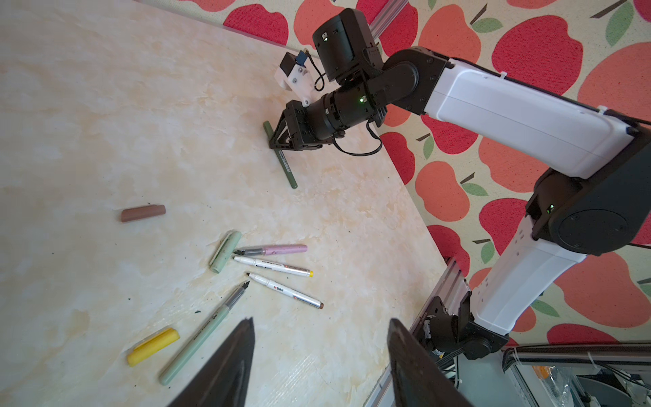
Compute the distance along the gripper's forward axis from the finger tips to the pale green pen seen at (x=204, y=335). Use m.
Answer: 0.104 metres
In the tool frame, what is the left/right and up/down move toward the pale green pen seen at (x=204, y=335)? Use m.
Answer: left: 0.127 metres and down: 0.153 metres
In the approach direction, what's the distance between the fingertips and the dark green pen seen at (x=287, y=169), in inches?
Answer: 13.5 inches
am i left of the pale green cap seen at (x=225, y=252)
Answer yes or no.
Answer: no
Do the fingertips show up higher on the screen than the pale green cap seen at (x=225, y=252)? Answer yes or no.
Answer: no
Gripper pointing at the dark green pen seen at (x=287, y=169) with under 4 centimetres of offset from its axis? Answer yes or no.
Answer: no
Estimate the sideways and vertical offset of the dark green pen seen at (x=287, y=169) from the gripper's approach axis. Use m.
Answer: left: 0.057 metres and down: 0.056 metres
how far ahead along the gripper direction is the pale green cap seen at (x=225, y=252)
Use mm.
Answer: 178 millimetres
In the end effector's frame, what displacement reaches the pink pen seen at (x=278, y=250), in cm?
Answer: left: 6.1 centimetres, down: 13.6 centimetres and forward: 22.1 centimetres
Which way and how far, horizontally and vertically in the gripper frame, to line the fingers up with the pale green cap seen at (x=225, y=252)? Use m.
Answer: left: 0.122 metres and down: 0.105 metres
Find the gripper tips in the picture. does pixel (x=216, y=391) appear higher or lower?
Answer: lower
